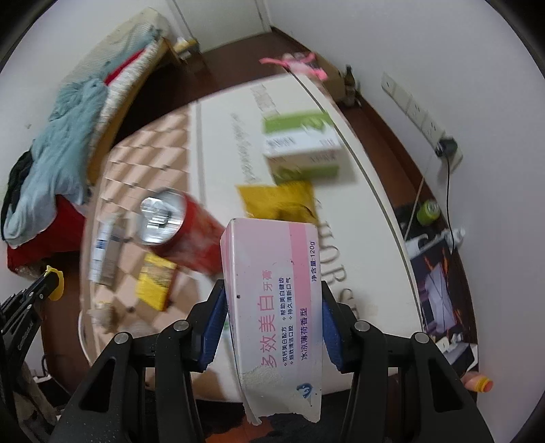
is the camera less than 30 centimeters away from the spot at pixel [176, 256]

Yep

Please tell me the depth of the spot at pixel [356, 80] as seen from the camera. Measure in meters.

0.763 meters

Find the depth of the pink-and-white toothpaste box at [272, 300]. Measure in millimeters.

90 millimeters

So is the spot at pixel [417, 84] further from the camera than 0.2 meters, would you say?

Yep

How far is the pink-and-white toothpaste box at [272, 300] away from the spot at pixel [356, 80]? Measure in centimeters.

109.8 centimeters

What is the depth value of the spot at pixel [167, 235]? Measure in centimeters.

15.2 centimeters

